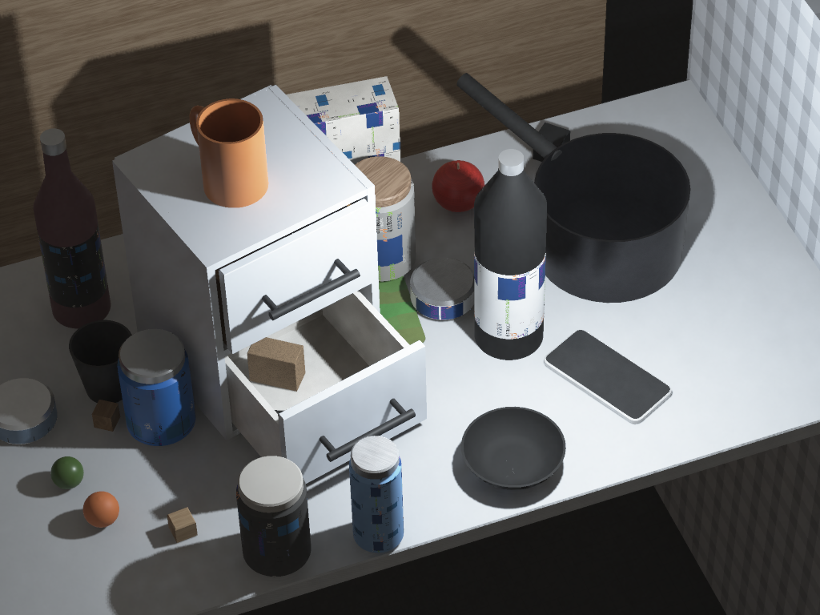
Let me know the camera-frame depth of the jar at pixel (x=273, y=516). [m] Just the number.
2.84
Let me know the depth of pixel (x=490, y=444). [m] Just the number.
3.05
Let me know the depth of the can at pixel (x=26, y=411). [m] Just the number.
3.06
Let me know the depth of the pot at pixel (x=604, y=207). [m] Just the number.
3.33
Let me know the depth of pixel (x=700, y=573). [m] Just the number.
4.06
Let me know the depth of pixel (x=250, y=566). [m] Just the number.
2.93
